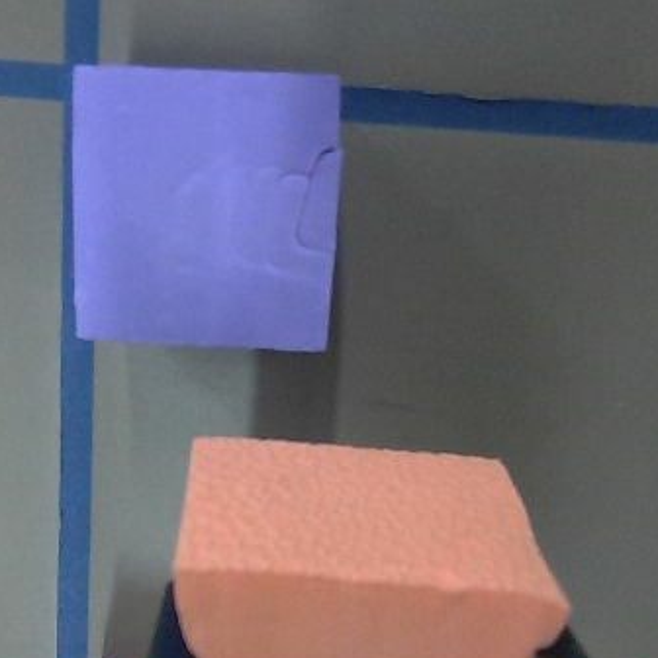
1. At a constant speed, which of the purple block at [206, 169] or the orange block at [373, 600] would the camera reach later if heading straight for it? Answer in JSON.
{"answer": "the purple block"}
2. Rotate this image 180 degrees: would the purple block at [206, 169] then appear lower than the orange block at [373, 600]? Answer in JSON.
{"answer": "yes"}
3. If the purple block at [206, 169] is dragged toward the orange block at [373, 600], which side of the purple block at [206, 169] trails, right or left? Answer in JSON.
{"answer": "left"}
